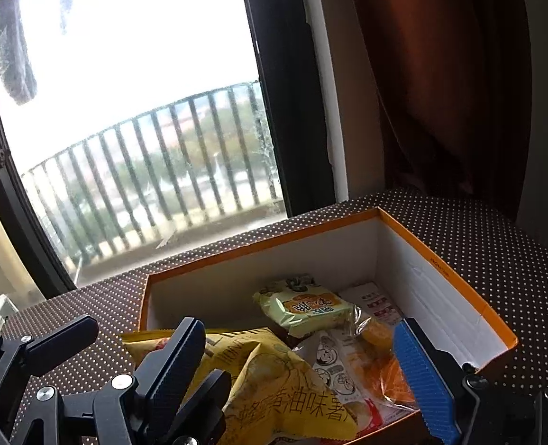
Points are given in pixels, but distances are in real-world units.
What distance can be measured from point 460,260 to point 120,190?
29.15 inches

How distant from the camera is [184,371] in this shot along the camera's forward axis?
85mm

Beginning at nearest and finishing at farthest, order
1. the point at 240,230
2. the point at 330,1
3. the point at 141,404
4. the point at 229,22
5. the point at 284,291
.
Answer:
the point at 141,404 < the point at 284,291 < the point at 330,1 < the point at 229,22 < the point at 240,230

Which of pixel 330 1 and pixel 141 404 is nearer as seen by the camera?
pixel 141 404

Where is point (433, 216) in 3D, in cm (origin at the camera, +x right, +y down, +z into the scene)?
(30.0, -1.7, 49.7)

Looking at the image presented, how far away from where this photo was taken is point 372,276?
0.36 metres

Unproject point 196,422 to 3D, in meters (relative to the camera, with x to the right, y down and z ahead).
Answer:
(-0.028, 0.066, 0.080)

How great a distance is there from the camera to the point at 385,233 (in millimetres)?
320

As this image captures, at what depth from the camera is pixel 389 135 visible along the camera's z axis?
0.55m

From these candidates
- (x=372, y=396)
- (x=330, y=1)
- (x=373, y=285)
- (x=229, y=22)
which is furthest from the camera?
(x=229, y=22)

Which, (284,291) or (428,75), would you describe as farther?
(428,75)

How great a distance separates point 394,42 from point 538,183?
50.3cm

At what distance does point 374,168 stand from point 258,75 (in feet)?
1.07

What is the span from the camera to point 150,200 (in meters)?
0.70

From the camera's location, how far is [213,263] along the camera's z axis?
0.31 metres

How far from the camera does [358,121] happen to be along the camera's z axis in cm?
54.4

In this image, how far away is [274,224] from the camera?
583 millimetres

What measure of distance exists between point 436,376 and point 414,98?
48.4 cm

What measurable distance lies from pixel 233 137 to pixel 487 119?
1.810 ft

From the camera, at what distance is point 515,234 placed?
1.302ft

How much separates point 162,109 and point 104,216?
12.27 inches

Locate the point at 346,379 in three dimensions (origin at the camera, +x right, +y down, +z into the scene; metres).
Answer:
(0.059, 0.130, 0.213)

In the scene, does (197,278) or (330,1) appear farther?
(330,1)
